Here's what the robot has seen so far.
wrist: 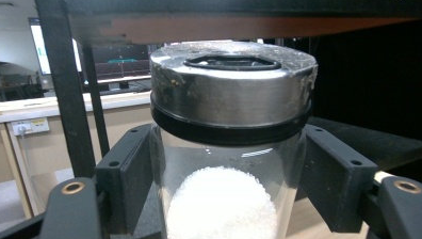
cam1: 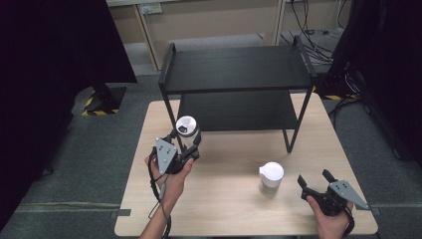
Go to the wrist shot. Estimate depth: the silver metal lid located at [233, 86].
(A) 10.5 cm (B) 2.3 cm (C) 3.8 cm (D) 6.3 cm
D
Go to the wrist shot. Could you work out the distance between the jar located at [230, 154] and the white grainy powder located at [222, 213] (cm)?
2.2 cm
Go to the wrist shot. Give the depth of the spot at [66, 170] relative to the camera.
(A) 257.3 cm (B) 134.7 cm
B
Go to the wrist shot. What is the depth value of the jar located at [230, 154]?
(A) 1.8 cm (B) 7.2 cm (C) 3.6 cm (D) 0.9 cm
B
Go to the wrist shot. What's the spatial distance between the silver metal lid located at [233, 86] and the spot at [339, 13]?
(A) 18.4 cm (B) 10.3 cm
A
